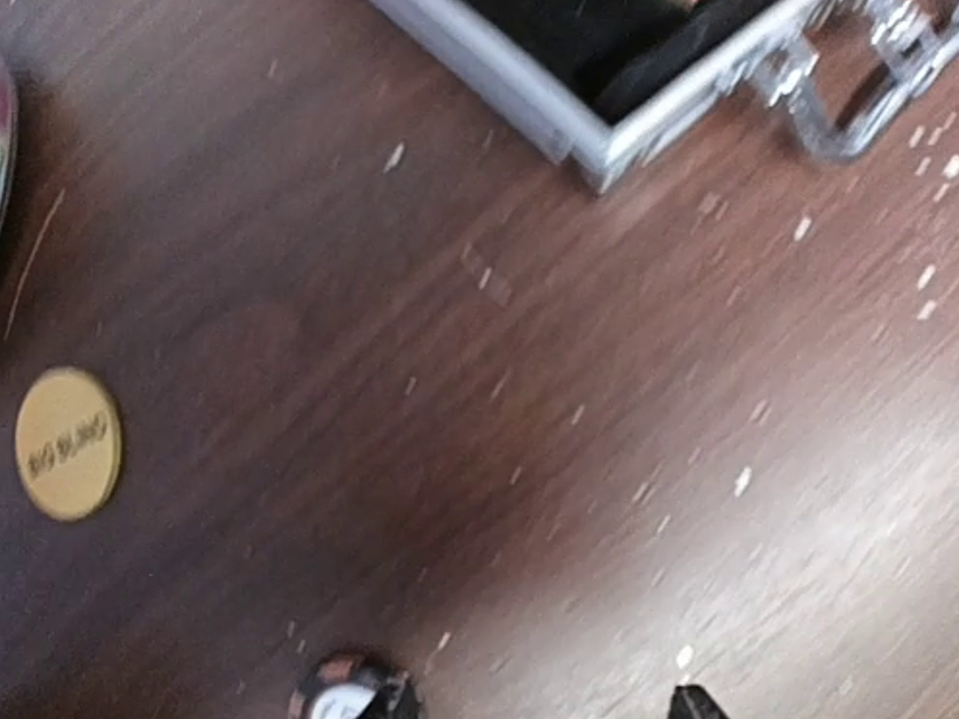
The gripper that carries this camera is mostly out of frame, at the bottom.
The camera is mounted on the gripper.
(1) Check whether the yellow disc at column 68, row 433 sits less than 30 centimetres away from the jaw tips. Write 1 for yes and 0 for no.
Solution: 1
